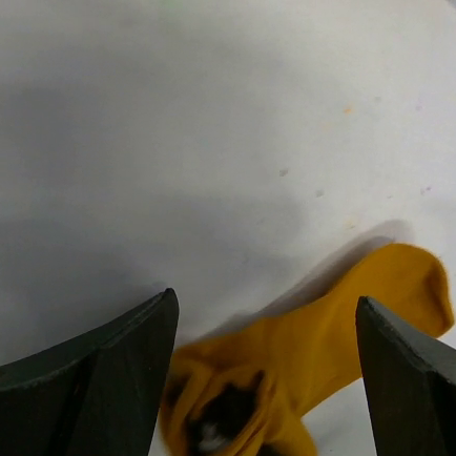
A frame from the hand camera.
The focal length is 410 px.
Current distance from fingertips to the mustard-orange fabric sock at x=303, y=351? 5.9 cm
